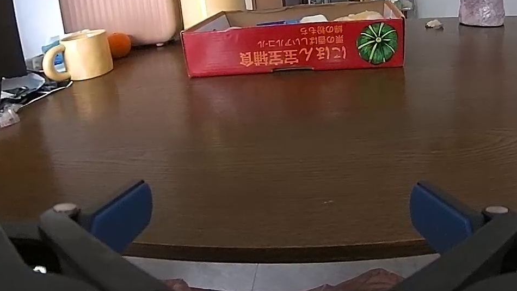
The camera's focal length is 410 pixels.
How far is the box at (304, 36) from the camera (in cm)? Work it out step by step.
True size ≈ 32.5 cm
Edges: (181, 43), (405, 31)
Size in pixels = √((405 - 181)² + (43 - 31)²) = 224 px
Distance = focal length · true size / size in pixels = 410 · 32.5 / 224 = 59.5 cm
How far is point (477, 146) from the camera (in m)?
0.32
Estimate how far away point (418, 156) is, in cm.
32.1
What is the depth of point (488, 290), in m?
0.06
